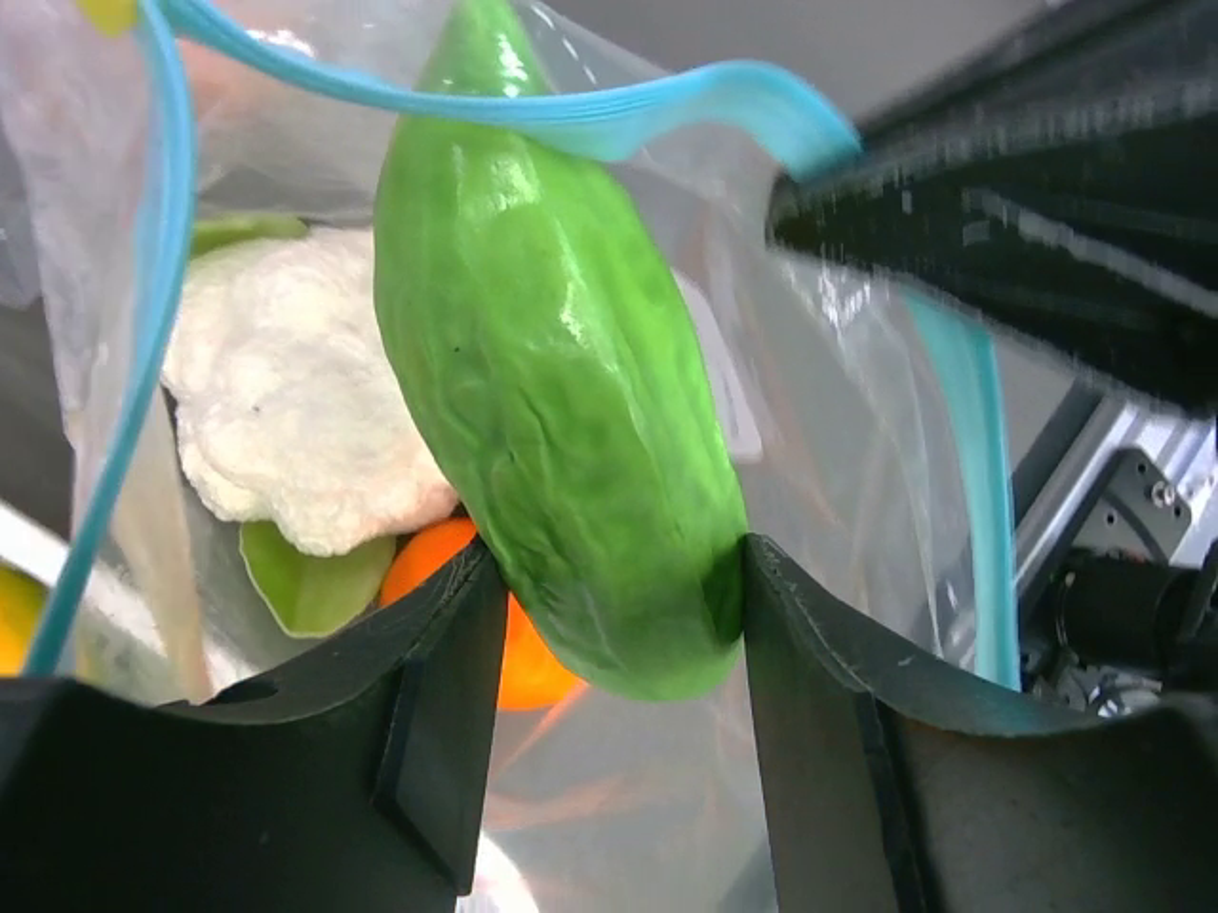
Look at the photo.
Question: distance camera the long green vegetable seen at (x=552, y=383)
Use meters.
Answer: The depth of the long green vegetable seen at (x=552, y=383) is 0.105 m.

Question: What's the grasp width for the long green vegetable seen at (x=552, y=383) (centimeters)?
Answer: The long green vegetable seen at (x=552, y=383) is roughly 4.6 cm across.

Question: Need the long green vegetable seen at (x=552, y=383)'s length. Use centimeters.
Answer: Lengthwise, the long green vegetable seen at (x=552, y=383) comes in at around 10.2 cm.

